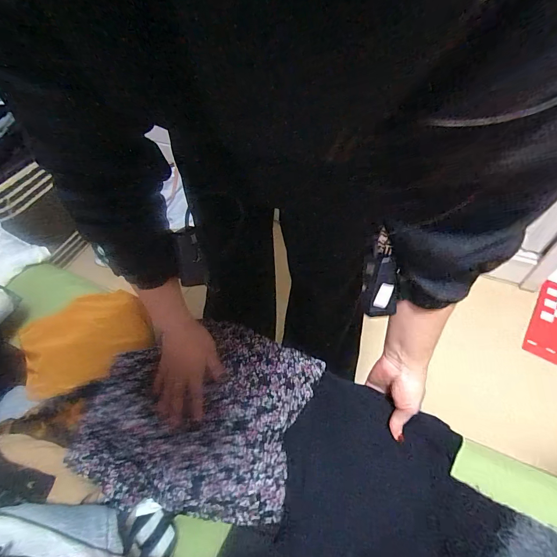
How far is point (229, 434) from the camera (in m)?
0.426
